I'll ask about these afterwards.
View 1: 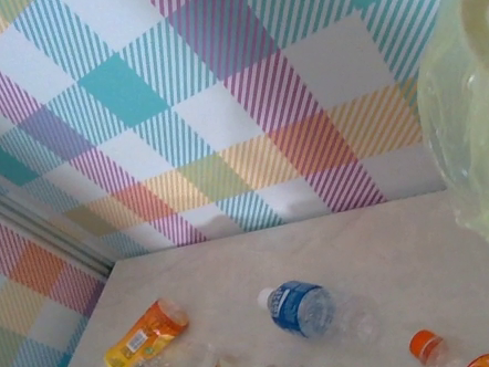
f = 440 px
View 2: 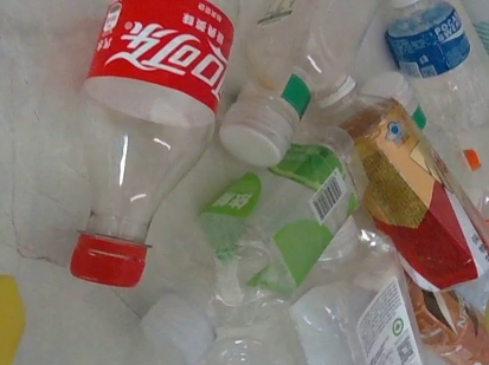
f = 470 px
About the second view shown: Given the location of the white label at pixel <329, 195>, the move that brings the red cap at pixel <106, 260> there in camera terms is 10 cm to the right, 1 cm up and 8 cm forward.
